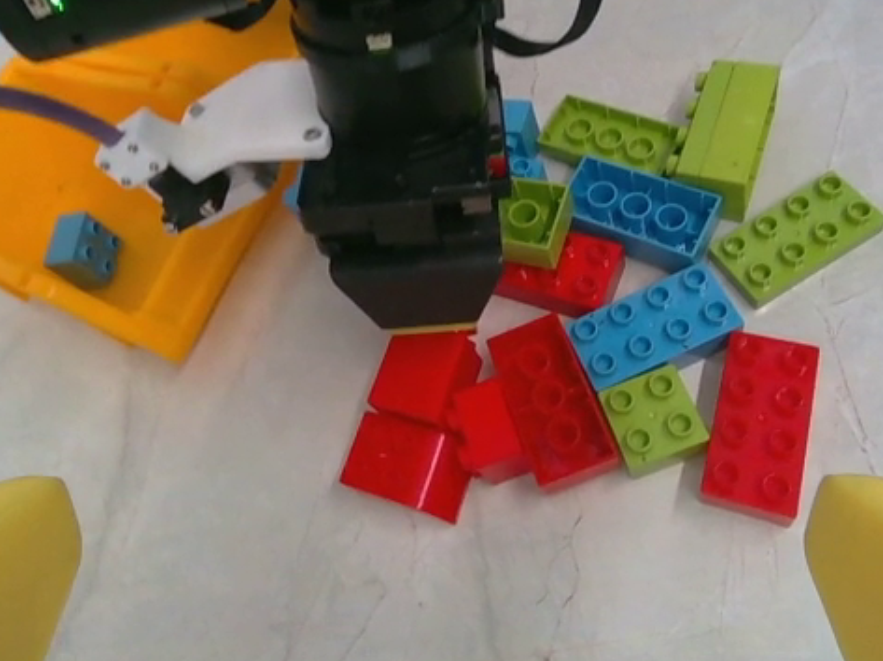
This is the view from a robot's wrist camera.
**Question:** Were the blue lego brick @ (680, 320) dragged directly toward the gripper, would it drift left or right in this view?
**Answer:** left

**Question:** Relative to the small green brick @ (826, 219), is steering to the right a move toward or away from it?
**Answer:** toward

